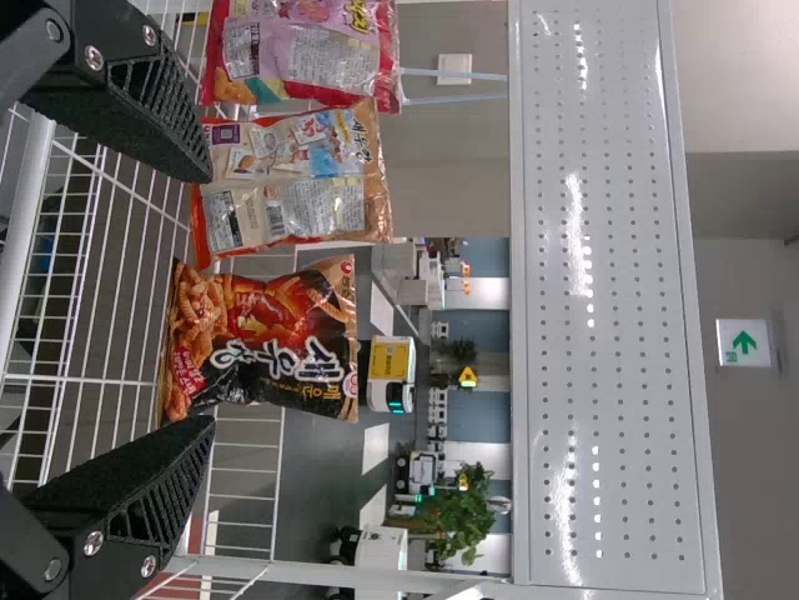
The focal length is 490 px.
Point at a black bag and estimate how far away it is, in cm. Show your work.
Pixel: (269, 339)
Edges: (164, 341), (358, 338)
Size in pixels = √((358 - 164)² + (341 - 338)²) = 194 px
Real size ≈ 18.6 cm
Distance from the camera = focal length · real size / size in pixels = 490 · 18.6 / 194 = 47.0 cm
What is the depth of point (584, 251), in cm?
53.8
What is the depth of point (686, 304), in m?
0.519
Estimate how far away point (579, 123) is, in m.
0.567
